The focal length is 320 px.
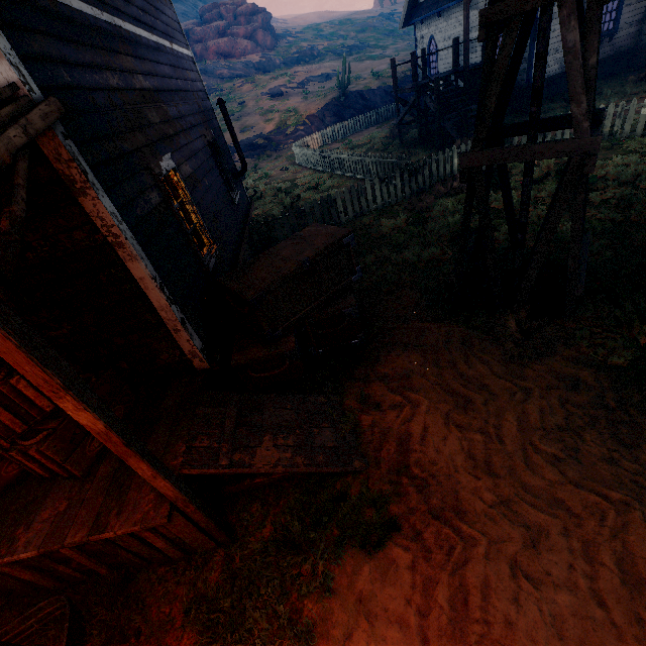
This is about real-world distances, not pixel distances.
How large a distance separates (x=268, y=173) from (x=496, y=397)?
19297 mm

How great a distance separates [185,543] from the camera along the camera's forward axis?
132 inches

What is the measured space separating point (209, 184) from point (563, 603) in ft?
26.3

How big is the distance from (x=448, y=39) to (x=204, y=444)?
25118mm

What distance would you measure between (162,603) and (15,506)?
186cm

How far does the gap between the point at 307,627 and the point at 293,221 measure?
8.86 meters

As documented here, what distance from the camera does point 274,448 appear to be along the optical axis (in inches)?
142

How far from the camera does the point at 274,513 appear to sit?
364 centimetres

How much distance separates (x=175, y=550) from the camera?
3.38 metres

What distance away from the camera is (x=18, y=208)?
209 cm

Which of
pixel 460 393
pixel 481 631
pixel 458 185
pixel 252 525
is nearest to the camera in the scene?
pixel 481 631

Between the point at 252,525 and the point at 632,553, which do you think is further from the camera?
the point at 252,525

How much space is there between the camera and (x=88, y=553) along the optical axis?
3.28 m

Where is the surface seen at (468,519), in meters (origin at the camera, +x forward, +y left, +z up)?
(3.14, -1.42, -1.91)

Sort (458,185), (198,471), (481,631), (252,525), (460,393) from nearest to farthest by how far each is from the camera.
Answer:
(481,631), (198,471), (252,525), (460,393), (458,185)

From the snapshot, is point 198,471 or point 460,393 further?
point 460,393

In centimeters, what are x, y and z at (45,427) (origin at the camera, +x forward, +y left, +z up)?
(336, 288, -109)

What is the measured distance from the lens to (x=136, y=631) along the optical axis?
315 centimetres

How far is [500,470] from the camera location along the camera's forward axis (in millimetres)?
3367

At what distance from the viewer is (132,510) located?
9.94 ft

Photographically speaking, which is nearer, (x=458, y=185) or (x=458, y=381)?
(x=458, y=381)

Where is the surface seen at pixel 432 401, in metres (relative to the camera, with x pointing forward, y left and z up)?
(3.95, -1.34, -0.96)

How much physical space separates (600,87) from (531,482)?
65.6 feet
